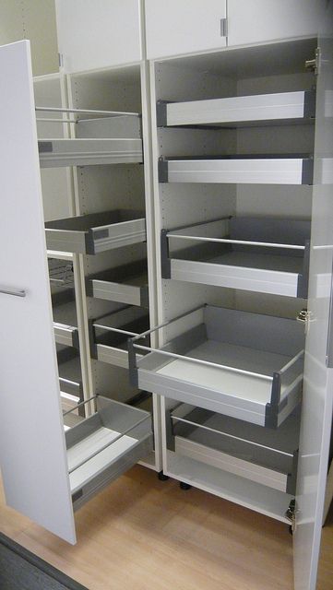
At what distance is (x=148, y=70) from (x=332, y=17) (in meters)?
0.79

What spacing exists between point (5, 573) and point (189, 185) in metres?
1.64

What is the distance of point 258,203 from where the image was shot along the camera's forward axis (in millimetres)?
2295

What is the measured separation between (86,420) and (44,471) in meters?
0.50

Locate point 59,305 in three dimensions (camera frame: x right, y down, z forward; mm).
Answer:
(-584, 58, 2756)

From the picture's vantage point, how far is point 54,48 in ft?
8.21

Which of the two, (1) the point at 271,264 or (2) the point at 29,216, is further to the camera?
(1) the point at 271,264

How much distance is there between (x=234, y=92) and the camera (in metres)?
2.25

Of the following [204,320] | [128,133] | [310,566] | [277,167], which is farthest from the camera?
[204,320]

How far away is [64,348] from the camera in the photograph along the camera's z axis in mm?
2793

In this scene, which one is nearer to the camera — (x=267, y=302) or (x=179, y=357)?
(x=179, y=357)

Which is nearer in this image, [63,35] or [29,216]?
[29,216]

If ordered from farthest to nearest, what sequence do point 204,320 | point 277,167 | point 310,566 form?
point 204,320 > point 277,167 > point 310,566

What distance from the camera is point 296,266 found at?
6.61 feet

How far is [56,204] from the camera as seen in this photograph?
239 cm

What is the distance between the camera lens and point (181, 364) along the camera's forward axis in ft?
6.83

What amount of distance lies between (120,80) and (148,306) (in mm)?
1010

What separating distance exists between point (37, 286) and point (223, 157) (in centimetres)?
109

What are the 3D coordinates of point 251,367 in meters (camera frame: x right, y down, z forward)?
(0.35, 0.30, 2.08)

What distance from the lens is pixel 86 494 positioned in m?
1.82

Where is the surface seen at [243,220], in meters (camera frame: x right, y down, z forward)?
(0.35, -0.33, 2.25)

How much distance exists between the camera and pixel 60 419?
1.67 m

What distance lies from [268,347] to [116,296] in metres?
0.69
